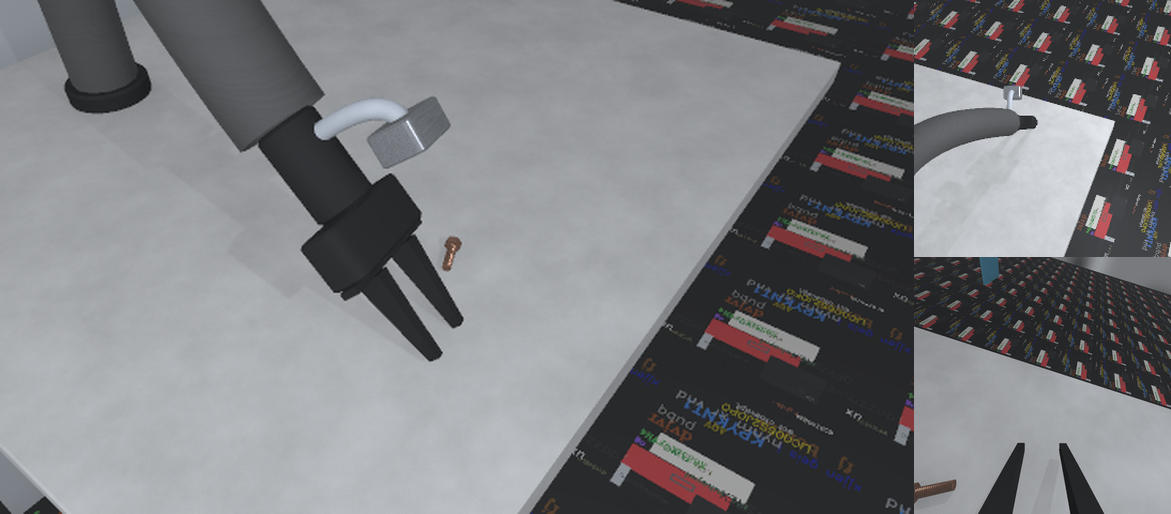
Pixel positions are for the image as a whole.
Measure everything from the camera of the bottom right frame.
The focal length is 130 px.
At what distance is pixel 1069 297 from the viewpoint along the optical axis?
2.096 metres

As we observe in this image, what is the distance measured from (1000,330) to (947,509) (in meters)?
1.422

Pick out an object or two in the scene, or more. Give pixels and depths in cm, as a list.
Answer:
- bolt (933, 489): 10.4 cm

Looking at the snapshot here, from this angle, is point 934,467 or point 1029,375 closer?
point 934,467

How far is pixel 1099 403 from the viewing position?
0.191m

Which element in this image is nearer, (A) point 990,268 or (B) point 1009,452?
(B) point 1009,452

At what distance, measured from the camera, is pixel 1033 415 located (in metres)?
0.164

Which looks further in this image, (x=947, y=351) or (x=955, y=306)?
(x=955, y=306)

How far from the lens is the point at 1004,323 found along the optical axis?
140.6cm

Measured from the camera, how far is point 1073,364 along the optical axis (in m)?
1.230

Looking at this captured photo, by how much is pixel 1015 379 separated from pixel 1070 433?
0.104m

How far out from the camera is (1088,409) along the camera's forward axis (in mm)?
183

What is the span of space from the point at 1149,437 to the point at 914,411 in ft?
0.928

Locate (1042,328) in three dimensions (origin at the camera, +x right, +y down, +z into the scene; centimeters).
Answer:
(-0.3, -62.9, 147.1)

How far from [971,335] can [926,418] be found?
1287 mm

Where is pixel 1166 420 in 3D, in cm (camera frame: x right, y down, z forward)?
(18.2, 5.2, 19.5)

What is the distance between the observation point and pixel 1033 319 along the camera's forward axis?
5.074 ft

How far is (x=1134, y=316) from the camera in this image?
7.005 feet
